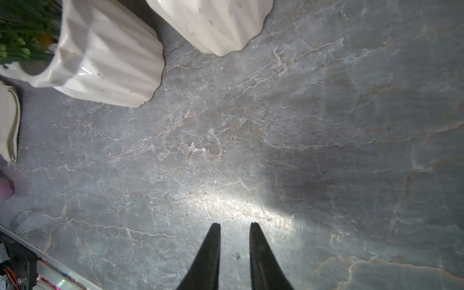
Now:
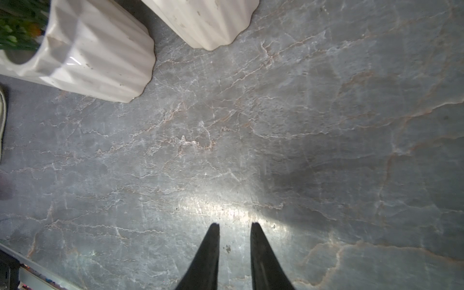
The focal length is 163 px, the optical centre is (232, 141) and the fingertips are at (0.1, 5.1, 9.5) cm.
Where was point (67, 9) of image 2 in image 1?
[78, 20]
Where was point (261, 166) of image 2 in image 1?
[272, 177]
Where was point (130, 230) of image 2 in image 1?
[141, 233]
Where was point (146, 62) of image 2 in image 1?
[155, 68]
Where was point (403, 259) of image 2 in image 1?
[419, 278]
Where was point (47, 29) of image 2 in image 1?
[60, 41]
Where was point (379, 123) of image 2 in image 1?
[398, 137]
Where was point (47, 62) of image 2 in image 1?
[60, 74]
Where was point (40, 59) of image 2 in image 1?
[53, 71]
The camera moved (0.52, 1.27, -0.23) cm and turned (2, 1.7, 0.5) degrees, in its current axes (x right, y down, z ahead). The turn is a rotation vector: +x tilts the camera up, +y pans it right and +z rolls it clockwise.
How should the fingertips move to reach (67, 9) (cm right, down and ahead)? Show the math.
In image 1: (78, 20)
Lens distortion: small, but non-square pixels can throw off triangulation
Estimated depth ≈ 11.0 cm
Right of the camera ≈ -11.2 cm
Down from the camera ≈ -8.3 cm
From the fingertips = (right, down, depth) − fingertips = (-11.2, -8.3, 11.0) − (0.1, 5.1, 9.5) = (-11.3, -13.4, 1.5) cm
Between the fingers? no
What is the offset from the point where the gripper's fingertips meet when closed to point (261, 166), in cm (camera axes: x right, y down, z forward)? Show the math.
In image 1: (272, 177)
Lens distortion: small
Corrected for the turn = (272, 177) rotated by (-2, -1.7, -0.5) degrees = (268, 182)
Shift in y = 182 − 166 = 16 px
Pixels from centre = 182 − 141 = 41 px
Depth = (focal length × move down − pixels from centre × move ahead) ÷ shift = (163 × 1.27 − 41 × (-0.23)) ÷ 16 = (207.01 − (-9.43)) ÷ 16 = 216.44 ÷ 16 = 13.5 cm
Right of the camera = (x − centre x) × depth ÷ focal length = (261 − 232) × 13.5 ÷ 163 = 2.4 cm
Down from the camera = (y − centre y) × depth ÷ focal length = (166 − 141) × 13.5 ÷ 163 = 2.1 cm
From the fingertips = (right, down, depth) − fingertips = (2.4, 2.1, 13.5) − (0.1, 5.1, 9.5) = (2.3, -3.0, 4.0) cm
Between the fingers? no
